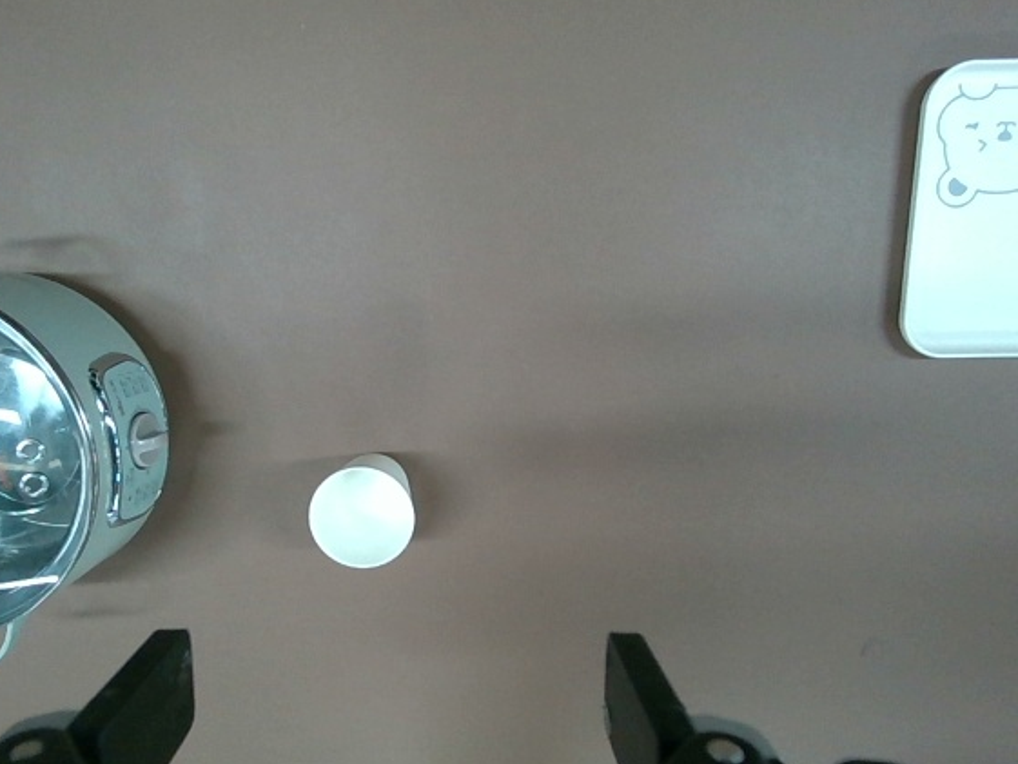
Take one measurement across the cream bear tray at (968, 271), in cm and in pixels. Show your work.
Physical size ~ 22.1 cm
Opposite edges: (958, 64), (958, 358)
Size in pixels = 358 - 64 = 294 px
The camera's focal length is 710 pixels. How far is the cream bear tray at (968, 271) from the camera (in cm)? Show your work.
Distance = focal length * physical size / size in pixels = 710 * 22.1 / 294 = 53.4 cm
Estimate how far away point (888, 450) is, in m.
0.58
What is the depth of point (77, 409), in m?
0.44
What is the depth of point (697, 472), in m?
0.59
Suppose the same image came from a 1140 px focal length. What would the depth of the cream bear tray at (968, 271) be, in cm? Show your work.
Distance = focal length * physical size / size in pixels = 1140 * 22.1 / 294 = 85.7 cm
